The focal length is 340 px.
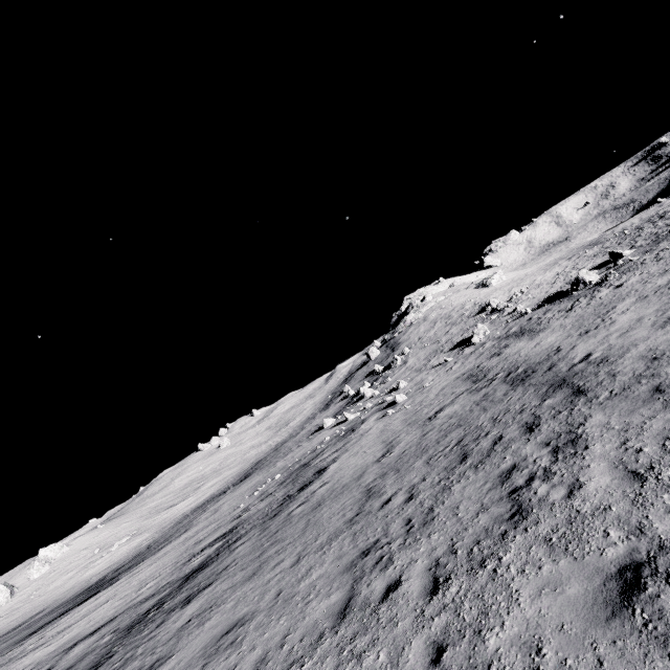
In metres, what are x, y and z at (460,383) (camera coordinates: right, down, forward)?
(8.23, 3.20, 22.05)

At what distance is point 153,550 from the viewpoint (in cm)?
3153

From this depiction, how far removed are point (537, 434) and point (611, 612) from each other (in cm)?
590

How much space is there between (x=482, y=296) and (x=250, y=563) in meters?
63.7

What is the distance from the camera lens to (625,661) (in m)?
3.59

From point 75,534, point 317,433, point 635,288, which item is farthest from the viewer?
point 75,534

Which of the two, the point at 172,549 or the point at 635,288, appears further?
the point at 172,549

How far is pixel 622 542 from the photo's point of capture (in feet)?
16.1

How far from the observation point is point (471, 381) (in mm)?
20703

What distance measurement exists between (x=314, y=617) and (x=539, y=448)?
266 inches

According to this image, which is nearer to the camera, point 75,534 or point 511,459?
point 511,459

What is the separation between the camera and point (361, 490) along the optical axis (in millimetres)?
13352

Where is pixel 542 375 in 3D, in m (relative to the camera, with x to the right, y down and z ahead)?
(8.76, 1.70, 14.12)

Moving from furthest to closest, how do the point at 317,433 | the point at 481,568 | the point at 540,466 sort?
the point at 317,433 > the point at 540,466 > the point at 481,568

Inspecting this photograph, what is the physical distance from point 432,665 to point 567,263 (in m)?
56.3

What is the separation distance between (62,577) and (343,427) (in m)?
45.1

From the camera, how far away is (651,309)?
1415cm

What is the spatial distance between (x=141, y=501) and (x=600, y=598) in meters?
88.9

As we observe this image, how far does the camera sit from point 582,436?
815 centimetres

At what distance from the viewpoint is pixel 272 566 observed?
1116 centimetres

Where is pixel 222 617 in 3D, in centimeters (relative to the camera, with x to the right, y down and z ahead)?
(-329, 824, 978)

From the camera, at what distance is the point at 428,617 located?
561cm

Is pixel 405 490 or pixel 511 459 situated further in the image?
pixel 405 490
